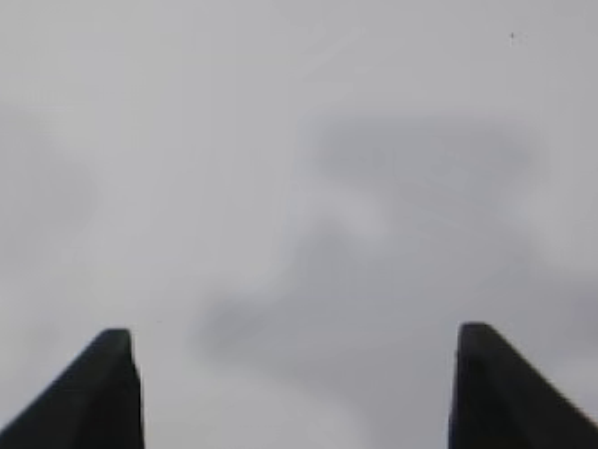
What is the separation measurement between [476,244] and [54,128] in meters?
0.194

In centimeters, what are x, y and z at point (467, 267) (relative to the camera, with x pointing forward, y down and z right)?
(39.2, 1.9, 7.5)

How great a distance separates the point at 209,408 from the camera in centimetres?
34.7

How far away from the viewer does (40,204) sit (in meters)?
0.372

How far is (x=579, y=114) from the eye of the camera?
0.439 meters

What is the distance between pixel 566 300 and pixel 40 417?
333mm

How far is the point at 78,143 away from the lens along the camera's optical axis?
388mm

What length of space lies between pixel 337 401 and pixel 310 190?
96 mm

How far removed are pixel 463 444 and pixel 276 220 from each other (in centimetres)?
27.9

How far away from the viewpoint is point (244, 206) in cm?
38.8

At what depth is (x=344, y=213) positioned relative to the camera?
0.394 meters

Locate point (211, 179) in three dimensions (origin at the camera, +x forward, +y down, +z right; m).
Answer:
(0.391, -0.020, -0.039)

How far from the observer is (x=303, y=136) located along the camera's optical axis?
0.408 metres

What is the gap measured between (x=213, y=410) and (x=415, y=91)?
18.4 cm

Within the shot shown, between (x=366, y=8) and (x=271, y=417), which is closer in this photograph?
(x=271, y=417)

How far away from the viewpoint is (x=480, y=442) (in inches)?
4.06

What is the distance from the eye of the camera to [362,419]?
35.5 centimetres

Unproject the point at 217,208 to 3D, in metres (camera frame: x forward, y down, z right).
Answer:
(0.385, -0.007, -0.036)

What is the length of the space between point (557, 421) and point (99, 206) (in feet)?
1.006
